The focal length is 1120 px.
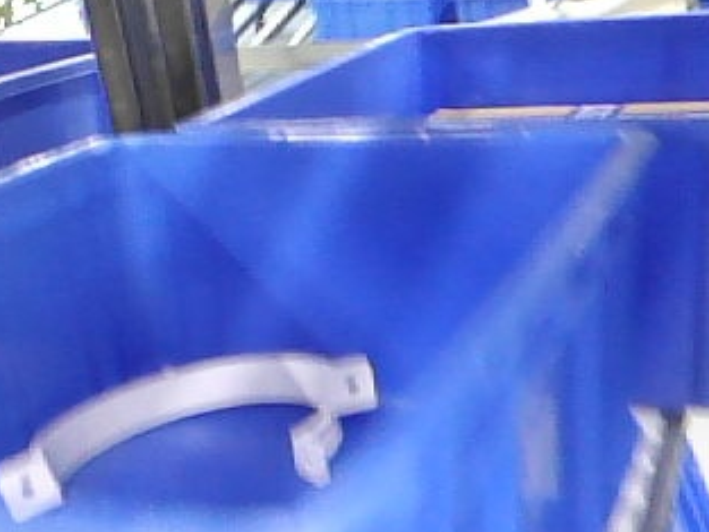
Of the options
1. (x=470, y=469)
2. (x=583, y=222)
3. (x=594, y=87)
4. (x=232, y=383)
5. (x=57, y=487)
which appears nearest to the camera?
(x=470, y=469)

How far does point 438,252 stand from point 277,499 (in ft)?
0.56

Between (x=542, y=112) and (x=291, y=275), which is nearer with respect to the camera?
(x=291, y=275)

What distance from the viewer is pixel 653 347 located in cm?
62.1

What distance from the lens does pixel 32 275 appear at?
605 millimetres

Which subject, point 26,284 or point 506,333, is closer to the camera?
point 506,333

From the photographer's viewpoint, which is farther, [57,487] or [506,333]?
[57,487]

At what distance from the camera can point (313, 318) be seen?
66.5 centimetres

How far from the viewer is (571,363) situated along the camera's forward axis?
0.42 m

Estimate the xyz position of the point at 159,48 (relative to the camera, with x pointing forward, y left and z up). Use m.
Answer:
(0.884, 0.153, 0.171)

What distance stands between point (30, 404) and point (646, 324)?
340 mm

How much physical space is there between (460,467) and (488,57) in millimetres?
773

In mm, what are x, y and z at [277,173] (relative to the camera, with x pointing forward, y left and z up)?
(643, 44, 53)

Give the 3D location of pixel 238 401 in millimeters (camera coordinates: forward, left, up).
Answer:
(648, 67, -80)

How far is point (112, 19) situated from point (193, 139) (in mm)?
252

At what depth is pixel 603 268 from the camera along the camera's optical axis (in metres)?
0.47

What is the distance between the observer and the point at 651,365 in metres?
0.63

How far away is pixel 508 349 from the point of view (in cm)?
32.4

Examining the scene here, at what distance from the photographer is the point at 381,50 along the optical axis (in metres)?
0.96

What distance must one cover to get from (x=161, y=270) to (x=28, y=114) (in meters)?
0.28

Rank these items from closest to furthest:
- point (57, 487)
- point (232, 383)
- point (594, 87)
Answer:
point (57, 487), point (232, 383), point (594, 87)

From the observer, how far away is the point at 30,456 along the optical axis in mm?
564

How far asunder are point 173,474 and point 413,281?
17.3 cm
